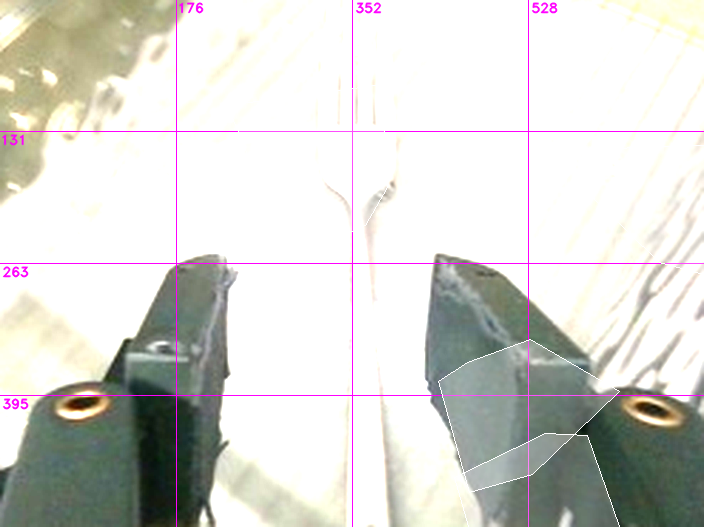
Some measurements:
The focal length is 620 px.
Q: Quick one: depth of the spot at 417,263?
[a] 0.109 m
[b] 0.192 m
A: [b]
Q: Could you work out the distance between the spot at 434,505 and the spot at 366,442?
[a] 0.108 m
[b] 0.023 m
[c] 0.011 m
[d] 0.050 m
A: [b]
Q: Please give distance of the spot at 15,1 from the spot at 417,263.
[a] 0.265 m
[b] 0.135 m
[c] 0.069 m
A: [b]
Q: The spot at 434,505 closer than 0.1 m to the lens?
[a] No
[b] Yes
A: [a]
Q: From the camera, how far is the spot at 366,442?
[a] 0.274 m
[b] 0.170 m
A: [b]
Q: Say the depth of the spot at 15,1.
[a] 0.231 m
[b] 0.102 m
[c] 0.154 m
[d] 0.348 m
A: [c]
